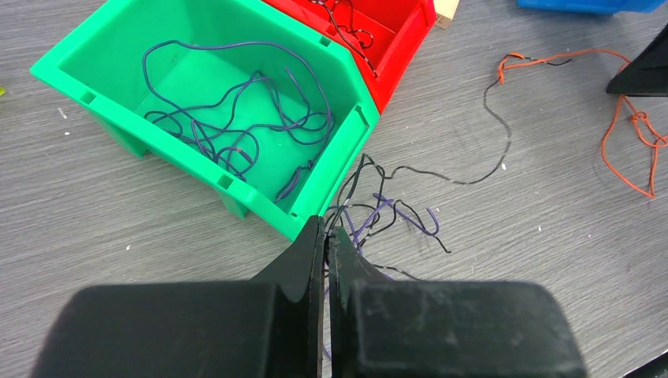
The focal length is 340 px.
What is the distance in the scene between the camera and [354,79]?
23.4cm

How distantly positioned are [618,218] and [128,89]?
1.414ft

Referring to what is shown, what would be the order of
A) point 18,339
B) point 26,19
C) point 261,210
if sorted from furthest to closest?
point 26,19 → point 18,339 → point 261,210

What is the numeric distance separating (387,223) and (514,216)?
117 mm

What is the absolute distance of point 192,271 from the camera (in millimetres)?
241

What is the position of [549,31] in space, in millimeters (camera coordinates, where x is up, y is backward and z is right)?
(174, -370, 237)

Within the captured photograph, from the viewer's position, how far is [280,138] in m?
0.28

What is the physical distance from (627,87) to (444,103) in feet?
0.62

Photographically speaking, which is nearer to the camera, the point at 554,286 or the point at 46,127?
the point at 46,127

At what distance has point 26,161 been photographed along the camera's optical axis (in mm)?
245

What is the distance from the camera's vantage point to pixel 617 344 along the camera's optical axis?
0.907 feet

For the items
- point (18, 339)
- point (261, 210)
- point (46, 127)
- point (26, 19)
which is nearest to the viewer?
point (261, 210)

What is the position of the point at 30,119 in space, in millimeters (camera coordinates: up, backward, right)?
(53, -254, -229)

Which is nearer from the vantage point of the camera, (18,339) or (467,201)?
(18,339)

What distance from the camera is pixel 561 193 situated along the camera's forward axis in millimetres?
311

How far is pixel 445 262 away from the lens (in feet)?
0.90

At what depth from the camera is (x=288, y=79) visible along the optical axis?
0.27 m

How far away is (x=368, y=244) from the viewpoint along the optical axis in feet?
0.88

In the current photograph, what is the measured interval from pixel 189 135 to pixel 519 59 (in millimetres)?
331

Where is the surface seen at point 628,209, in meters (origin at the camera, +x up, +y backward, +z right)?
(-0.019, -0.318, 0.278)

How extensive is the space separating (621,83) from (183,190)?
1.397 feet

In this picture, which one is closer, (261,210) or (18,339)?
(261,210)

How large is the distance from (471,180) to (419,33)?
0.449ft
